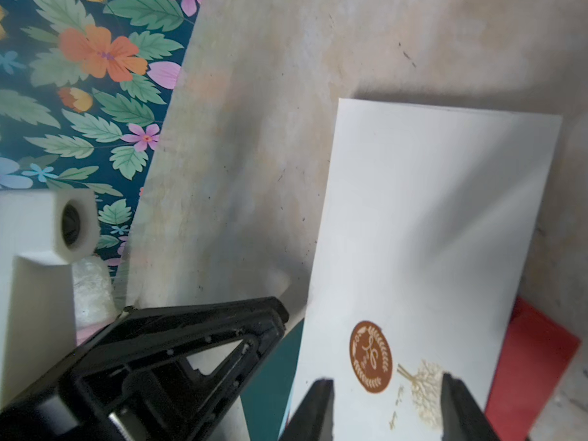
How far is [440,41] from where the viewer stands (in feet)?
0.425

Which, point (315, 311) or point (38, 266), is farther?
point (315, 311)

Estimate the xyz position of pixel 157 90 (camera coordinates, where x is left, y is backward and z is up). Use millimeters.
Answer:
(191, -545, 180)

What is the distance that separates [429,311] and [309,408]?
0.202ft

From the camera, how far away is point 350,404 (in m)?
0.157

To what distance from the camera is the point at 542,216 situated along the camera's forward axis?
93 millimetres

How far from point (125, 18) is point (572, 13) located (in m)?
0.495

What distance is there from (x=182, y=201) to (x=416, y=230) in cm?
37.6

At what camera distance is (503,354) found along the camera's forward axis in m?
0.100

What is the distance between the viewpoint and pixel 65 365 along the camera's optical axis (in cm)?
16.8

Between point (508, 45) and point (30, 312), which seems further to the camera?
point (30, 312)

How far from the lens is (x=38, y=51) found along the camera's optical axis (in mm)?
479

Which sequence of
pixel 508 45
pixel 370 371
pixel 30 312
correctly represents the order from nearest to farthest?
pixel 508 45 < pixel 370 371 < pixel 30 312

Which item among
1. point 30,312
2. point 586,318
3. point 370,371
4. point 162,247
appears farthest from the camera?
point 162,247

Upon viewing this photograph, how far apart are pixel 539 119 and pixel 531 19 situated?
3.5 cm

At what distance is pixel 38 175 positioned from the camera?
64.5 cm

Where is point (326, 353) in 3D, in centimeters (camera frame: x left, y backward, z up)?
(-1.9, -17.7, -6.6)

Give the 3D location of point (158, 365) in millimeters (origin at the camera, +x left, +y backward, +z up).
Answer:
(57, -168, -60)

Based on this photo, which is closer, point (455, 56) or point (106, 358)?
point (455, 56)

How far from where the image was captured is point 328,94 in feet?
0.648

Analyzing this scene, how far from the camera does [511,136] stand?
3.89 inches

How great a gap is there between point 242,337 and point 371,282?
69 millimetres

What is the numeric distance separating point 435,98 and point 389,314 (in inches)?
3.56
